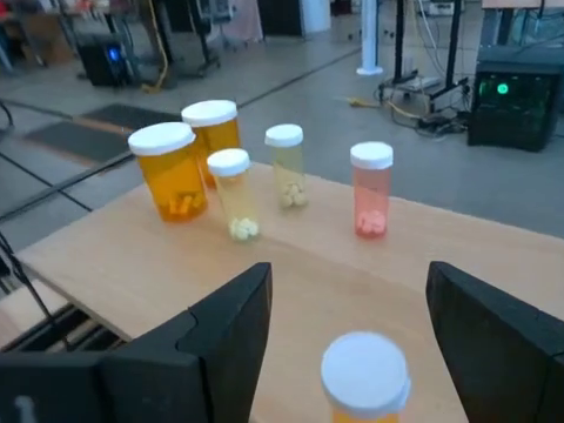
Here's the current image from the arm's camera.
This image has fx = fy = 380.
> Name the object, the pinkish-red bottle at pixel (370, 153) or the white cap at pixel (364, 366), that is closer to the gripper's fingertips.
the white cap
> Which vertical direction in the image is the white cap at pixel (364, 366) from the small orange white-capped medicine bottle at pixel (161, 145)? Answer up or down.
down
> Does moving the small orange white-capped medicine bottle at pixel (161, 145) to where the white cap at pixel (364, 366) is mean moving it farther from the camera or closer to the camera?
closer
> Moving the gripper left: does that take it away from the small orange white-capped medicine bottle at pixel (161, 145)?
no
